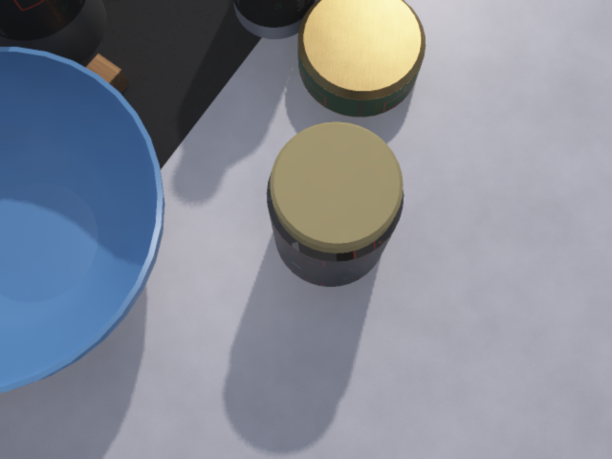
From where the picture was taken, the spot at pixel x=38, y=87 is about 39.2cm away.
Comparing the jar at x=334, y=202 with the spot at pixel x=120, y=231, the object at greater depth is the spot at pixel x=120, y=231.
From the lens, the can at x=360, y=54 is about 41.2cm away.
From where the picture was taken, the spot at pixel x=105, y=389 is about 39.3cm away.
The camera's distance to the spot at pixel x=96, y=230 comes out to 41.4cm.
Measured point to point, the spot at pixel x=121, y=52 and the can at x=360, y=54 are 17.2cm apart.
